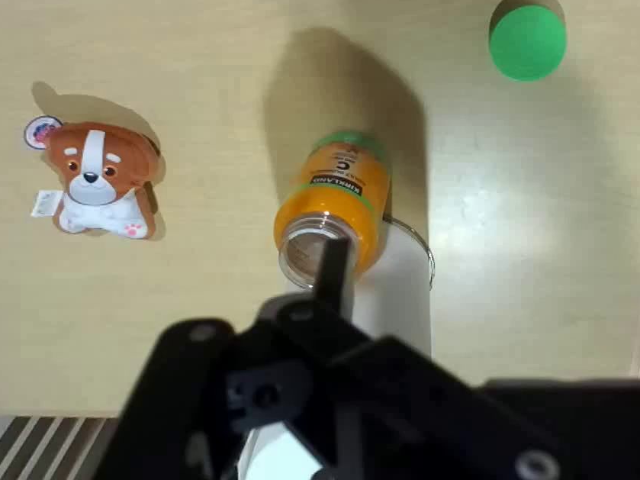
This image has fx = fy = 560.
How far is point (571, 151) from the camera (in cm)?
57.7
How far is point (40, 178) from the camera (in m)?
0.639
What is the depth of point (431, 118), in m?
0.573
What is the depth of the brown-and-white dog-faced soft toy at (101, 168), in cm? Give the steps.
True span ≈ 11.2 cm
Edges: (97, 228), (104, 124)
Span in the image = √((104 − 97)² + (228 − 124)²) = 104 px
Depth = focal length × true span ÷ span in the image = 560 × 11.2 ÷ 104 = 60.3 cm
